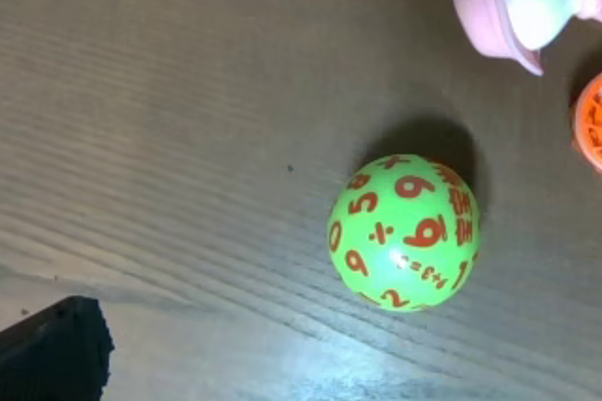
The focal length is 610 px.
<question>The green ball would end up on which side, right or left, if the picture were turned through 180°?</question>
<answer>left</answer>
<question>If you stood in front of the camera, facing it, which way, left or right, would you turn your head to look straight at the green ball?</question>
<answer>left</answer>
